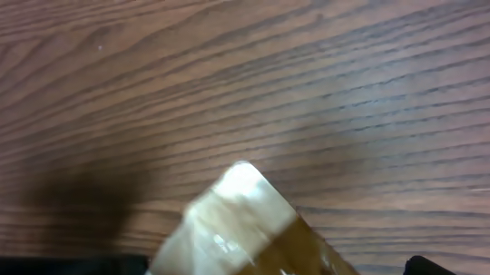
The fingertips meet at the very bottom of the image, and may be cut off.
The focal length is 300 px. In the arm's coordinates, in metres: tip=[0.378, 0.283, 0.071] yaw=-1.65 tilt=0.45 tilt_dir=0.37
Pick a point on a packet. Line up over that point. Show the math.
Packet: at (243, 255)
Going straight down, the gripper lands at: (291, 220)
Offset right in the picture ≈ -0.028 m
Offset up in the picture ≈ -0.022 m
Picture right, in the arm's axes = (cos(yaw), sin(yaw)) = (cos(-1.65), sin(-1.65)) = (-0.079, -0.997)
Picture up, in the arm's axes = (-sin(yaw), cos(yaw)) = (0.997, -0.079)
Move = offset right × picture right + offset up × picture up = -0.028 × (-0.079, -0.997) + (-0.022) × (0.997, -0.079) = (-0.020, 0.030) m
New position = tip + move = (0.378, 0.283) + (-0.020, 0.030) = (0.358, 0.313) m
Length of the move = √((-0.020)² + 0.030²) = 0.036 m
Lined up already (within 0.02 m)? 0.036 ≥ 0.02, so no
